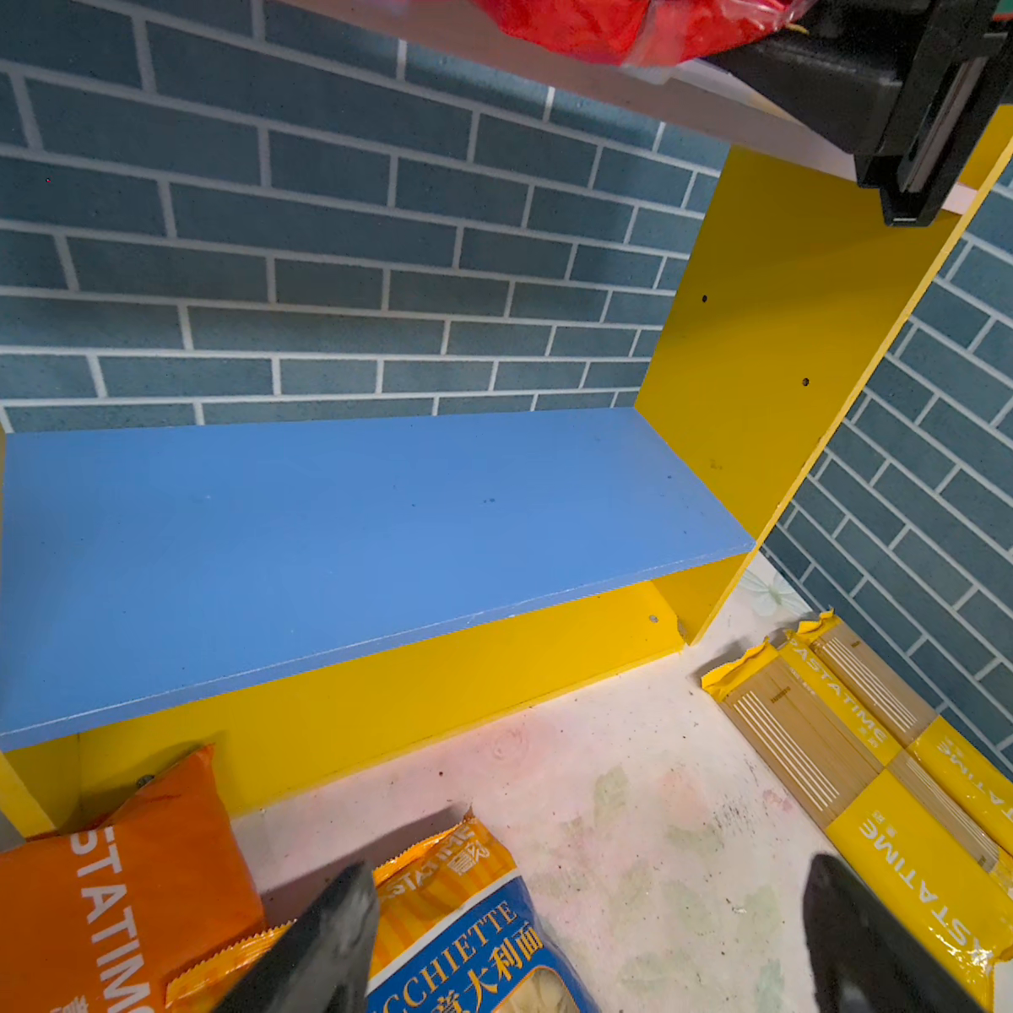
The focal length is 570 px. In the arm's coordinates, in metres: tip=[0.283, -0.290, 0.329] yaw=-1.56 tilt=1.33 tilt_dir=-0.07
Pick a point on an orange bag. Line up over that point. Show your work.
Orange bag: pixel (64, 923)
Spot straight below the gripper: below the image
Offset right in the image: about -0.163 m
Offset up in the image: about 0.057 m
Image right, in the arm's axes = (cos(yaw), sin(yaw)) = (cos(-1.56), sin(-1.56)) = (0.011, -1.000)
Image up, in the arm's axes = (-sin(yaw), cos(yaw)) = (1.000, 0.011)
Move = offset right * image right + offset up * image up = -0.163 * (0.011, -1.000) + 0.057 * (1.000, 0.011) = (0.055, 0.164) m
Target = tip + move = (0.283, -0.290) + (0.055, 0.164) = (0.338, -0.126) m
Length of the move = sqrt(0.055^2 + 0.164^2) = 0.173 m
Lined up before moving (within 0.02 m)? 0.173 >= 0.02, so no
